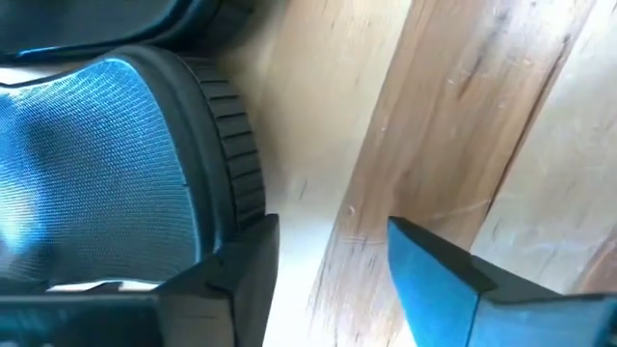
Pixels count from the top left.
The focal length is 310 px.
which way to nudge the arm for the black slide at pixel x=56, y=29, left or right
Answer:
left
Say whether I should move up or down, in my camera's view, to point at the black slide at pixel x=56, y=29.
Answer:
up
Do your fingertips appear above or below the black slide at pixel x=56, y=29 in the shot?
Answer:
below
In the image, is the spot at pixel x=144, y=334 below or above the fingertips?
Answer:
below
